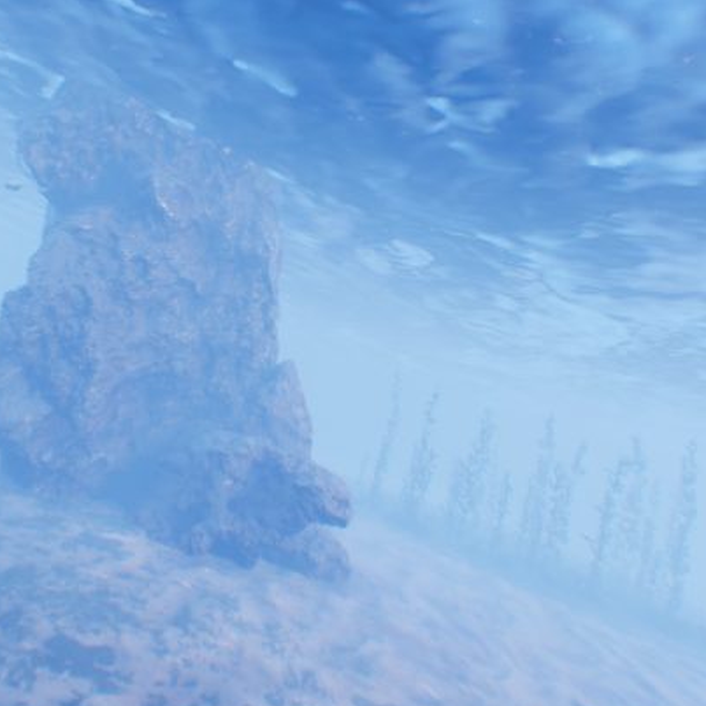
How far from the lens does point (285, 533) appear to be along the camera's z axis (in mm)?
16776

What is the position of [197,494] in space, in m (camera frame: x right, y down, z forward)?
(-4.53, 3.95, 16.37)

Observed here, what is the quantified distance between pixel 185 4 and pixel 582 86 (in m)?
9.24

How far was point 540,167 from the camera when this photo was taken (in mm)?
15770

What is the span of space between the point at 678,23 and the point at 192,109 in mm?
13735

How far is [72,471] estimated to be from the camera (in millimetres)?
16373

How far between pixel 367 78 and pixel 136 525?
13.6 m

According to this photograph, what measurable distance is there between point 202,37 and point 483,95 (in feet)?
23.9

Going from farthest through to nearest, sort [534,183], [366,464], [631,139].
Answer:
[366,464] → [534,183] → [631,139]

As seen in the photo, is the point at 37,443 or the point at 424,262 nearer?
the point at 37,443

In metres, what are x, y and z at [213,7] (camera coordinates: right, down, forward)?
(-3.29, -8.16, 12.03)

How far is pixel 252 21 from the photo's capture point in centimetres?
1223

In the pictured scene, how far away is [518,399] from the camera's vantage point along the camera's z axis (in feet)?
237

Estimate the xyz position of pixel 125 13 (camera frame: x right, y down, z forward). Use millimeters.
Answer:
(-5910, -8839, 13015)

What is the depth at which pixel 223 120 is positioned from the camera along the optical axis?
17.7 metres

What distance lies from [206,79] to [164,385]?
32.6 feet

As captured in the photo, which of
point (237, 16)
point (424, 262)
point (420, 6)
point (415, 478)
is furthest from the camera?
point (415, 478)

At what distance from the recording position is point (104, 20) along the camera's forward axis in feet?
44.5

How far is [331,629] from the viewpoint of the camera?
1381cm

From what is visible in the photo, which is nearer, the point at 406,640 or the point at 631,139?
the point at 631,139

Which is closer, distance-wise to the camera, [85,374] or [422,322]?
[85,374]

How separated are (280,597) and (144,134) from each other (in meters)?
15.3

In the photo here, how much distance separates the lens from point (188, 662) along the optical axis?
9.98 meters
